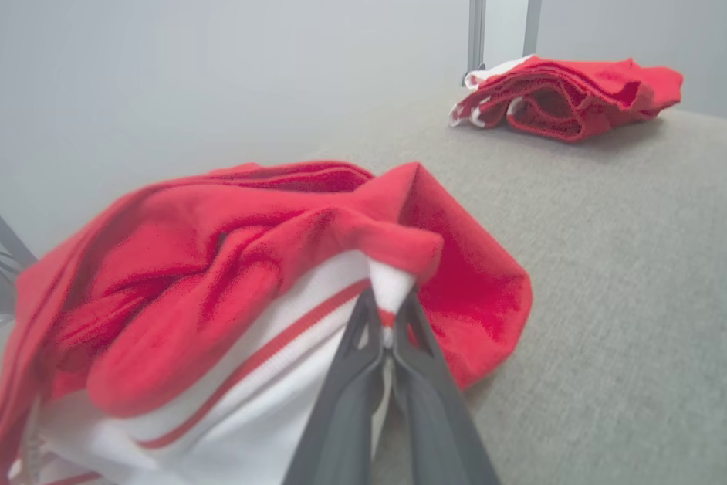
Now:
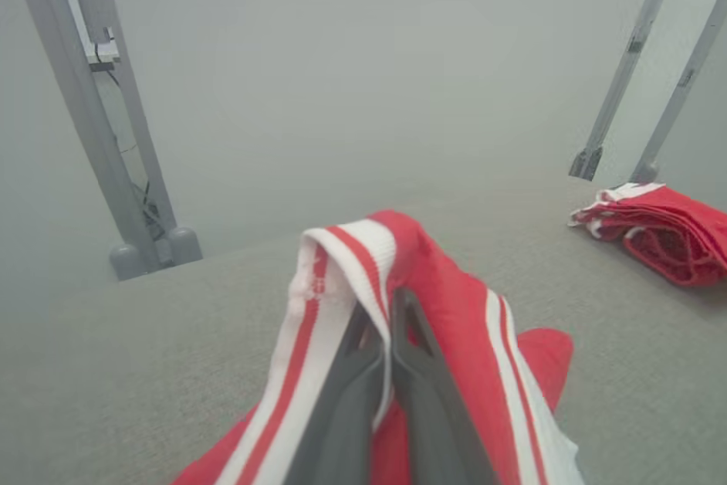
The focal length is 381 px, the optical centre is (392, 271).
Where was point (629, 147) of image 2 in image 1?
[508, 55]
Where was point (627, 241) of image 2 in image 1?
[511, 118]
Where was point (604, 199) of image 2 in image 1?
[474, 83]
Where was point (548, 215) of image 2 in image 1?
[429, 124]
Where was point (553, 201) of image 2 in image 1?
[433, 111]
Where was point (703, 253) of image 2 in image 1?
[581, 95]
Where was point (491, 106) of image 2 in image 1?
[355, 49]
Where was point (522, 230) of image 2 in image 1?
[404, 144]
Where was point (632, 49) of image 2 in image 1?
out of view
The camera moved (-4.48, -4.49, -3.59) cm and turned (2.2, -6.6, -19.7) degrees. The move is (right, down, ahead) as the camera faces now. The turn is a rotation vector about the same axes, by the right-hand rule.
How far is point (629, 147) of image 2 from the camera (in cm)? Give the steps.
Match in image 1: (508, 55)
Lens distortion: small
Without the rotation = (508, 55) rotated by (-2.2, 6.6, 19.7) degrees = (622, 123)
Disparity in y = 123 - 147 = -24 px
Pixels from centre = 123 - 271 = -148 px
Depth = (focal length * move down - pixels from centre * move ahead) / disparity = (381 * (-4.49) - (-148) * (-3.59)) / (-24) = (-1710.69 - 531.32) / (-24) = -2242.01 / (-24) = 93.4 cm
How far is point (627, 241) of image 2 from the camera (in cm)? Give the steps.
Match in image 1: (511, 118)
Lens distortion: small
Without the rotation = (511, 118) rotated by (-2.2, 6.6, 19.7) degrees = (603, 185)
Disparity in y = 185 - 241 = -56 px
Pixels from centre = 185 - 271 = -86 px
Depth = (focal length * move down - pixels from centre * move ahead) / disparity = (381 * (-4.49) - (-86) * (-3.59)) / (-56) = (-1710.69 - 308.74) / (-56) = -2019.43 / (-56) = 36.1 cm
